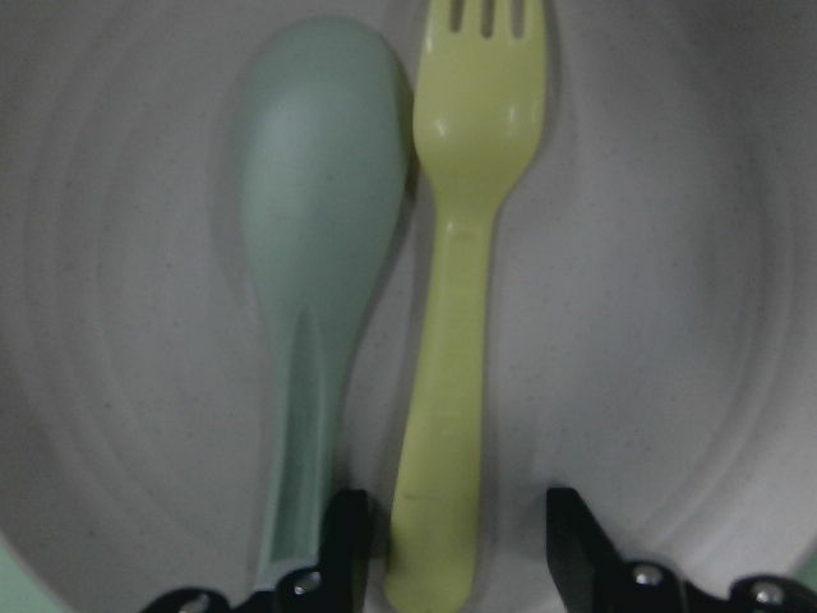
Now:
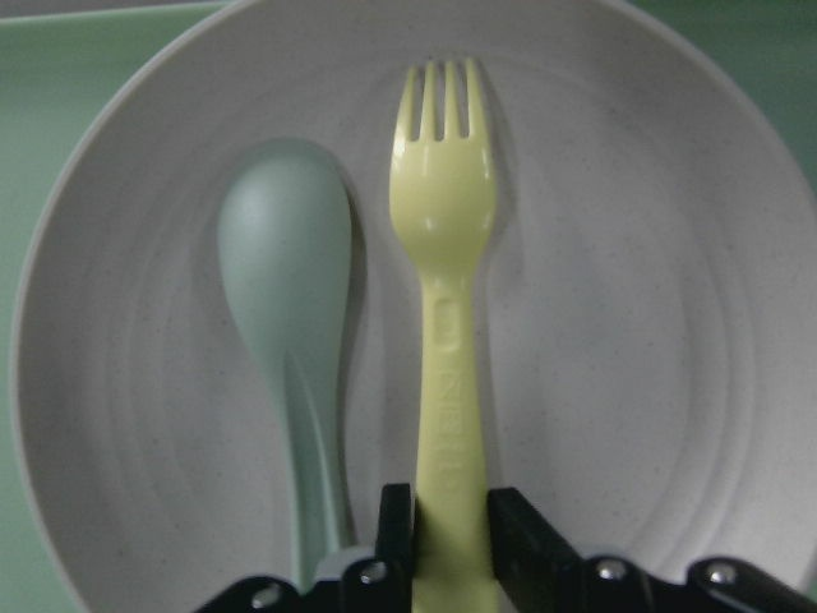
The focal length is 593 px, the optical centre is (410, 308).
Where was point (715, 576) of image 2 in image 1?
on the gripper
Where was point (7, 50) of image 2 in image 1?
out of view
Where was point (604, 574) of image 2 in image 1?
on the gripper
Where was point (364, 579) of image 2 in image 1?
on the gripper
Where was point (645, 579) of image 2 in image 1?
on the gripper
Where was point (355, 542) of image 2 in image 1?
on the gripper
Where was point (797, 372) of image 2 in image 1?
out of view
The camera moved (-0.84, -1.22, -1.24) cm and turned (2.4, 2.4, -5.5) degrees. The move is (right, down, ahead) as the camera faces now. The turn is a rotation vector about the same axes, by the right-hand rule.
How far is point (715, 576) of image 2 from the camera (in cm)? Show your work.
In image 1: it moves with the camera, so can't triangulate
Depth ≈ 10.7 cm
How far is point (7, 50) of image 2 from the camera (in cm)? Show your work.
In image 1: out of view, so can't triangulate
Depth ≈ 18.1 cm
